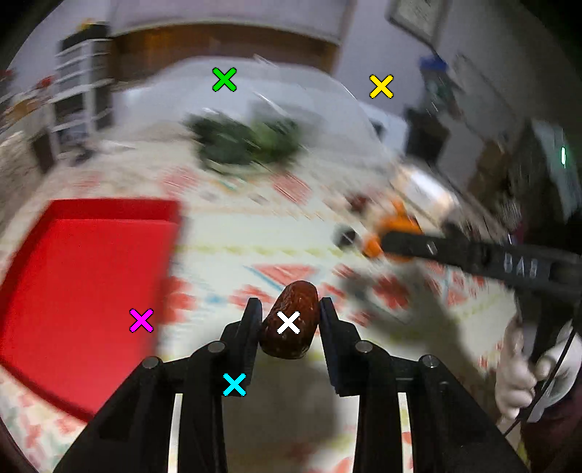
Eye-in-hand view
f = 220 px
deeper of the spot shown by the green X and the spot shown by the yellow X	spot shown by the yellow X
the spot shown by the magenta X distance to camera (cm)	15.3
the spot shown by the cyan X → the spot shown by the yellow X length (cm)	176.9
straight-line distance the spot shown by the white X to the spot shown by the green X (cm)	56.9
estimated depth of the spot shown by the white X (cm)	10.0
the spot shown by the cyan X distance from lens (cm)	6.4
